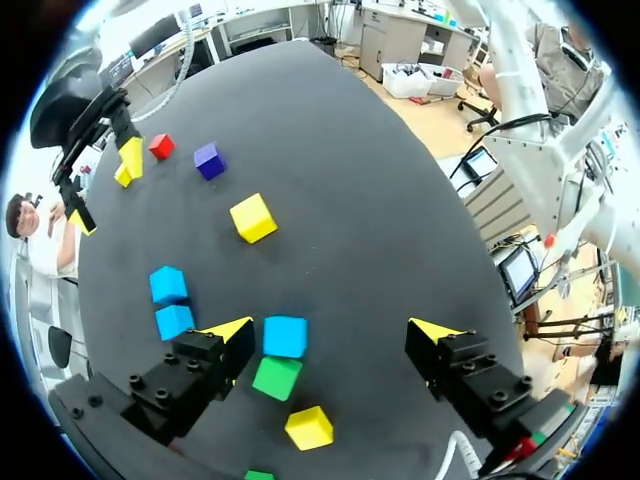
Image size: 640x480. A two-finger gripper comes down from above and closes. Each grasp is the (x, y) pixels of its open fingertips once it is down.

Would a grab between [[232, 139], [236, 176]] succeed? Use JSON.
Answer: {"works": false, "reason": "slips"}

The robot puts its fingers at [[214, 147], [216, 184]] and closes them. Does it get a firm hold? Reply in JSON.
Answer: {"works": true}

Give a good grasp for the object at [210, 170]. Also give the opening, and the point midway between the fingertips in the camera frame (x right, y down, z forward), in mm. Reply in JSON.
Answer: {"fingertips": [[196, 175], [231, 154]], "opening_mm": 54, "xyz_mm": [-149, -102, 226]}

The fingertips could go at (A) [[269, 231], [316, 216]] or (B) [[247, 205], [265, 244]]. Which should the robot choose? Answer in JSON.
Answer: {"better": "B", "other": "finger_hits_object"}

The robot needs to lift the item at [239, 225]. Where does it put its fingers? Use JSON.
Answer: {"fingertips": [[234, 236], [280, 209]]}

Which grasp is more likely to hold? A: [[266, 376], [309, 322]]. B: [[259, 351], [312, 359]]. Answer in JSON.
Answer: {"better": "B", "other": "finger_hits_object"}

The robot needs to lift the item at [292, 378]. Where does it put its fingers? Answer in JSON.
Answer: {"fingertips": [[257, 346], [316, 361]]}

